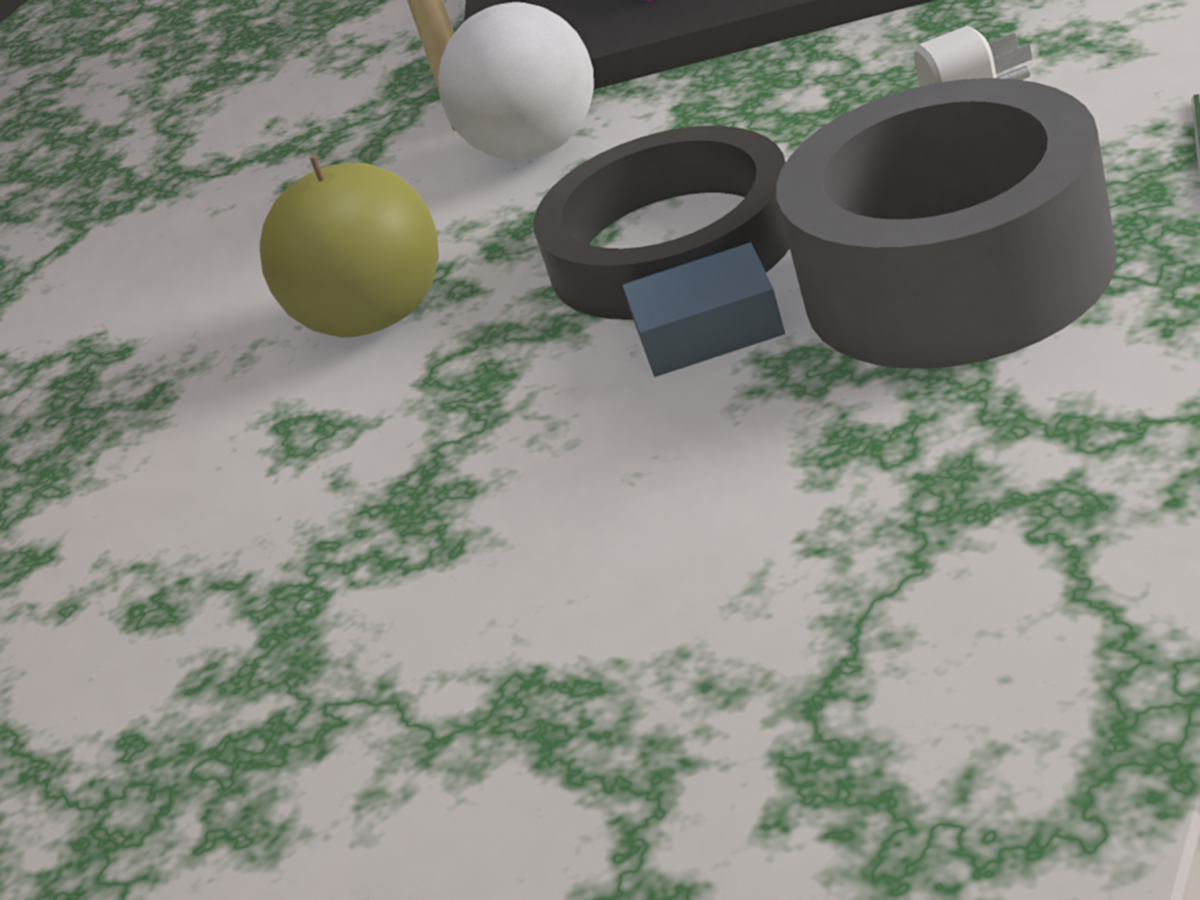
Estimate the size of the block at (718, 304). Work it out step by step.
True span: about 4.9 cm
Edges: (637, 331), (771, 287)
Span in pixels = sqrt((771 - 637)^2 + (331 - 287)^2) = 141 px
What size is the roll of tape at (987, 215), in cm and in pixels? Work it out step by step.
True span: about 10.5 cm
Edges: (792, 257), (1106, 190)
Span in pixels = sqrt((1106 - 792)^2 + (257 - 190)^2) = 321 px
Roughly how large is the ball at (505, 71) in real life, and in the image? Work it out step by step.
True span: about 6.4 cm
Edges: (460, 26), (571, 136)
Span in pixels = sqrt((571 - 460)^2 + (136 - 26)^2) = 156 px
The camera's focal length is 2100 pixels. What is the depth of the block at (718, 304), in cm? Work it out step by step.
Distance from the camera = focal length * true span / span in pixels = 2100 * 4.9 / 141 = 73.0 cm
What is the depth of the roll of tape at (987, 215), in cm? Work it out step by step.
Distance from the camera = focal length * true span / span in pixels = 2100 * 10.5 / 321 = 68.7 cm
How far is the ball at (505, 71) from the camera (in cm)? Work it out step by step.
Distance from the camera = focal length * true span / span in pixels = 2100 * 6.4 / 156 = 86.2 cm
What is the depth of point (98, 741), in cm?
65.7
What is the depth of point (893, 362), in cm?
70.0
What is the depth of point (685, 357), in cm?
73.4
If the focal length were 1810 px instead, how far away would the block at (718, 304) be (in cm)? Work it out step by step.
Distance from the camera = focal length * true span / span in pixels = 1810 * 4.9 / 141 = 62.9 cm
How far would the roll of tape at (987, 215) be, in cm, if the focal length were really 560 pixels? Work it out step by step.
Distance from the camera = focal length * true span / span in pixels = 560 * 10.5 / 321 = 18.3 cm
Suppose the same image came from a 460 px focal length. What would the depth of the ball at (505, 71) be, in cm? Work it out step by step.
Distance from the camera = focal length * true span / span in pixels = 460 * 6.4 / 156 = 18.9 cm
